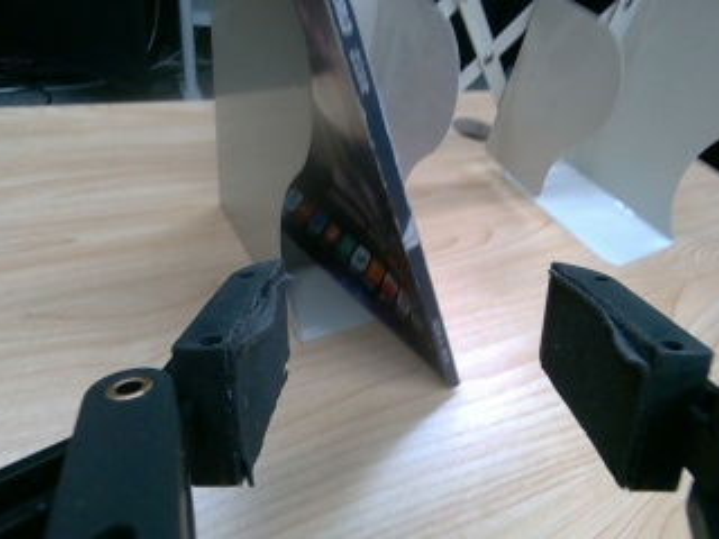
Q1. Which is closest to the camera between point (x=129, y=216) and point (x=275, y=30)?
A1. Point (x=275, y=30)

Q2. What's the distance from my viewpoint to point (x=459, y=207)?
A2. 0.396 m

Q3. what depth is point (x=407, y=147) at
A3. 0.299 m

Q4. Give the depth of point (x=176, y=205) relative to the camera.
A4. 0.342 m

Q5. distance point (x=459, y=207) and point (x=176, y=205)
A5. 0.216 m

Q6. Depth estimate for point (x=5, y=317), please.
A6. 0.255 m

